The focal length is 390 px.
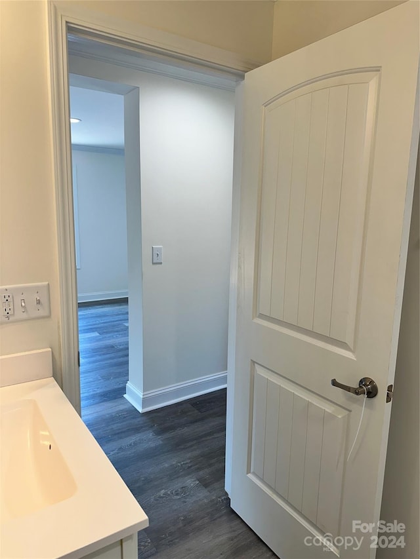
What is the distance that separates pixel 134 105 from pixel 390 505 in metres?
2.53

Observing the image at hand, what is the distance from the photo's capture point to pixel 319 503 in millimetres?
1398

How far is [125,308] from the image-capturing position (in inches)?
230

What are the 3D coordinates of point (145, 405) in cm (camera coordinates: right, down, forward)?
(-48, 93, 285)

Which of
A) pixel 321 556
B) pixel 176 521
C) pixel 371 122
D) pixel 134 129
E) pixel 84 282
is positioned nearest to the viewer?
pixel 371 122

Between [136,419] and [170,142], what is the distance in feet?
6.40

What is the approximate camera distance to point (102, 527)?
2.38 ft

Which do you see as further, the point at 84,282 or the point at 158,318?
the point at 84,282

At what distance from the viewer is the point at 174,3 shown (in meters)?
1.40

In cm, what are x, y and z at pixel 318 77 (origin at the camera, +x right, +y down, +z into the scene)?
(36, -66, 127)

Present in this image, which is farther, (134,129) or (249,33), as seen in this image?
(134,129)

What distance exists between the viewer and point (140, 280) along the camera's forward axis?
2.71 meters

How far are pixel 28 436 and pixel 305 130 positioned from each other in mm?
1297

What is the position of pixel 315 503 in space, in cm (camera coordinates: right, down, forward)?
(39, 82, 142)

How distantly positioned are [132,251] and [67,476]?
203 cm

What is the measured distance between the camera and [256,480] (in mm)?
1693

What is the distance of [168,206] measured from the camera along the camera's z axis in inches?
107

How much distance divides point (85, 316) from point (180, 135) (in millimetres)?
3404

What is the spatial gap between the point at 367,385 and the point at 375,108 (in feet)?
2.67

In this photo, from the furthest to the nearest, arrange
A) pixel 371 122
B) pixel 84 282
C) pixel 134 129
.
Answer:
pixel 84 282, pixel 134 129, pixel 371 122

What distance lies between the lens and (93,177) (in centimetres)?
585

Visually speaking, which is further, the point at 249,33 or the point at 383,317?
the point at 249,33

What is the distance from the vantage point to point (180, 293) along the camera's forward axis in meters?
2.90
